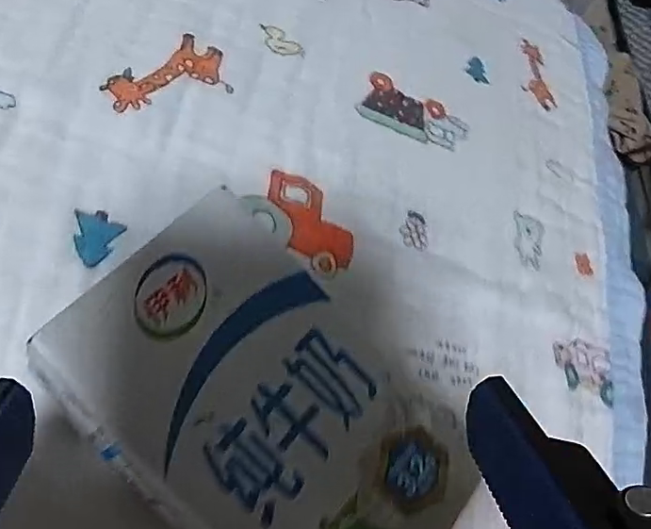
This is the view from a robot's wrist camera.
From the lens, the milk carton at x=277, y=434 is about 127mm away.
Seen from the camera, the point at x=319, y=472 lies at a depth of 128mm.
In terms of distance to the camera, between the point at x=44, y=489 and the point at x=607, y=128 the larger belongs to the point at x=607, y=128.
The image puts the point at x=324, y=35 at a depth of 241mm.
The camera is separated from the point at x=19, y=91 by 165mm.
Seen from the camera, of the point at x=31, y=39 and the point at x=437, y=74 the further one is the point at x=437, y=74.
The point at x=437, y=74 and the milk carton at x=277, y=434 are 202mm apart.
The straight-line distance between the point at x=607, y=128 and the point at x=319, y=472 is 312mm.
